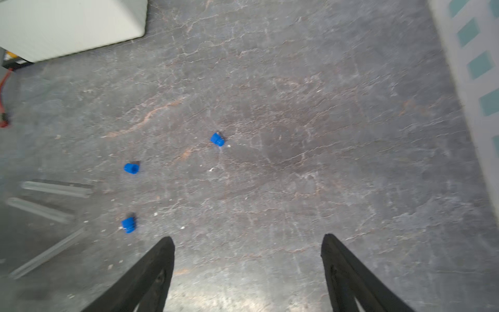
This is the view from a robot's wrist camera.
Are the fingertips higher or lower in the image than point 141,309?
The fingertips are higher in the image.
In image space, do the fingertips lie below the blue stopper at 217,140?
Yes.
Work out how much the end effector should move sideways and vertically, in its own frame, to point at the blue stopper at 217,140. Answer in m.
It's 0.049 meters left and 0.026 meters down in the gripper's frame.
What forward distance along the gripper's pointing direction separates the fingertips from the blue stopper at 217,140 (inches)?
Around 8.1 inches to go.
